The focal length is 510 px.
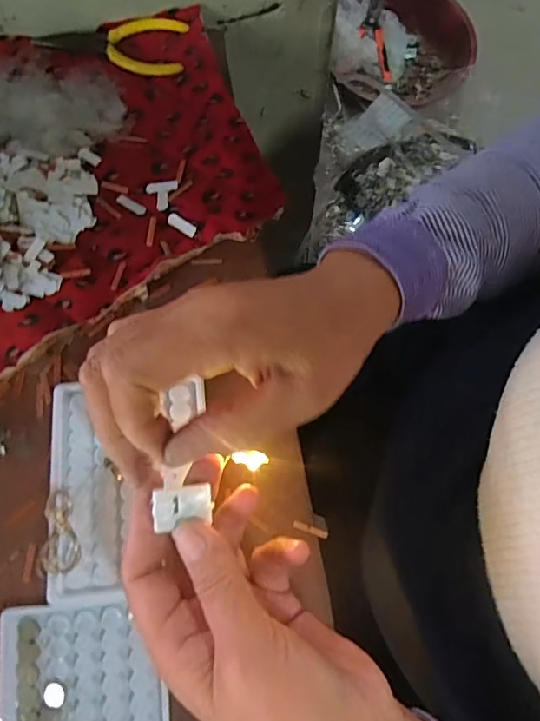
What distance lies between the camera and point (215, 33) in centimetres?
42.3

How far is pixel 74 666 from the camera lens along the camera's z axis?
296mm

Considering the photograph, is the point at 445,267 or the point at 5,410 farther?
the point at 5,410

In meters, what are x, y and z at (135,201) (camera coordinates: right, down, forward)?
(-0.099, -0.117, 0.375)

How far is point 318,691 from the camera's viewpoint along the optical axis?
198mm

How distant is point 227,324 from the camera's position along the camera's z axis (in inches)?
7.64

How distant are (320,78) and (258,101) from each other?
70 millimetres

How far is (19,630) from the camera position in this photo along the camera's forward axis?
299mm

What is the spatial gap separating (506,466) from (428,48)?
1.454 m

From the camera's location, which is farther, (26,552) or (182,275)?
(182,275)

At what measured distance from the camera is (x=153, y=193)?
14.77 inches

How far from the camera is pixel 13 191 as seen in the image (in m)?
0.366

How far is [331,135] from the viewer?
112.5 cm

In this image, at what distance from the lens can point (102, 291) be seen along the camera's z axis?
351mm

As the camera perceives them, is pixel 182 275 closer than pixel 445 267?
No

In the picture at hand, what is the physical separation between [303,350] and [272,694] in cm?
13.4

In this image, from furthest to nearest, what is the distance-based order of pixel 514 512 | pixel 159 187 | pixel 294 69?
pixel 294 69, pixel 159 187, pixel 514 512

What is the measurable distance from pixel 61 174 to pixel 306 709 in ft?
1.203

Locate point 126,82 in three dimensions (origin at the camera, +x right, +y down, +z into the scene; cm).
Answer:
(-11.3, -22.0, 40.4)

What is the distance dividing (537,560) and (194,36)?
1.431ft

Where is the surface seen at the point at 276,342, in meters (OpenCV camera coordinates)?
(0.003, -0.007, 0.202)

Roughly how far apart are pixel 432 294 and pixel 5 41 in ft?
1.312

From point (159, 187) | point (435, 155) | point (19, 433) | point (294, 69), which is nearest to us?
point (19, 433)
